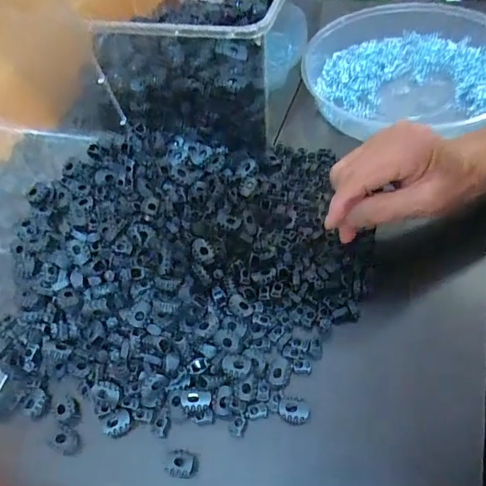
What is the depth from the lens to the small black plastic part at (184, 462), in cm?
28.4
